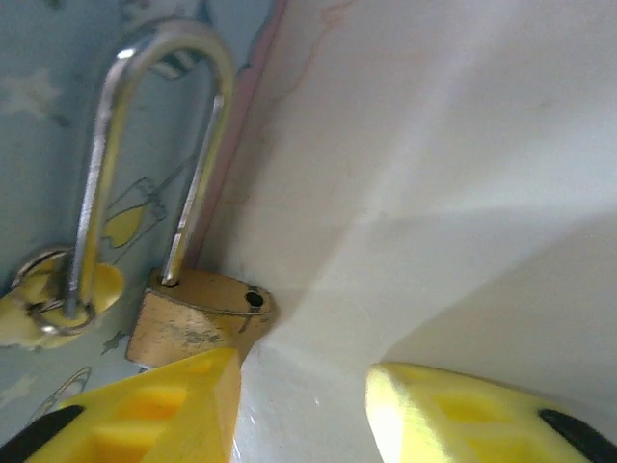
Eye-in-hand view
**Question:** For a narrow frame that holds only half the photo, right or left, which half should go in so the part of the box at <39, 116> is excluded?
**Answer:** right

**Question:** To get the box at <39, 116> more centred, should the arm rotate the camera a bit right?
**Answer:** no

